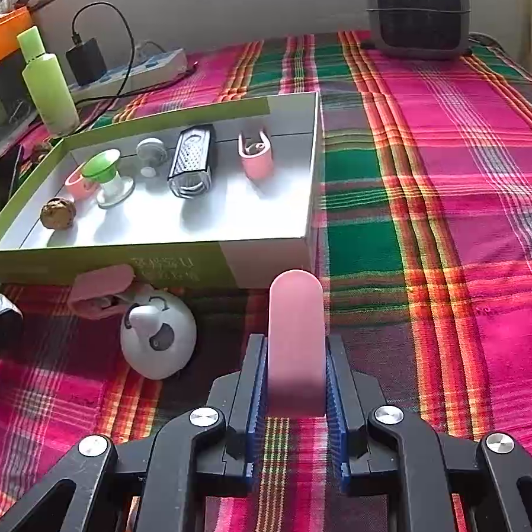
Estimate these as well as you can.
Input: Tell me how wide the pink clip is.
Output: ~17 millimeters.
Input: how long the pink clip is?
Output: ~47 millimeters.
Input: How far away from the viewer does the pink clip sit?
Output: ~109 millimeters.
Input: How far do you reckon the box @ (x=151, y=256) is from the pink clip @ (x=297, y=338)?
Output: ~92 millimeters.
